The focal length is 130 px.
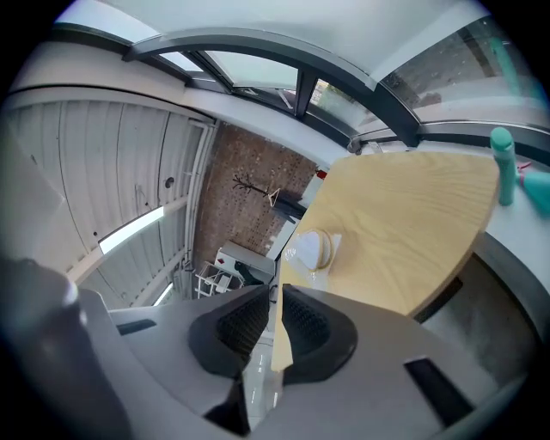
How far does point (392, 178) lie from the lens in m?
0.204

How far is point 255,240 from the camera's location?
10.976 feet

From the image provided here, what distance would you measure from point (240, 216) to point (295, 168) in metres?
1.697

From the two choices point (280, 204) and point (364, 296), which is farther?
point (280, 204)

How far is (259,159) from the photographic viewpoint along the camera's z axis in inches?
97.32

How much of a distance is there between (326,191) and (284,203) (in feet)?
6.800

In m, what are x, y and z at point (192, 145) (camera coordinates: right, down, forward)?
(-1.782, -1.609, 2.239)

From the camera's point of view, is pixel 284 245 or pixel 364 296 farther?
pixel 284 245

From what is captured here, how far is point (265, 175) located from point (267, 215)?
0.900 metres

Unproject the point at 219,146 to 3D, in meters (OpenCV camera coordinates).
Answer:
(-1.204, -1.596, 2.409)

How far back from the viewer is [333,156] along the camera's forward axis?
1.322m

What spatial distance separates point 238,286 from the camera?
4112 mm

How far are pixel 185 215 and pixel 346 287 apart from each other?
4004 millimetres

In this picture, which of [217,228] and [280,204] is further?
[217,228]

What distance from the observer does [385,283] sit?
14.4 cm

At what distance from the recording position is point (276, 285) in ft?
8.690

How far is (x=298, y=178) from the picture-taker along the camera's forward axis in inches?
100.96
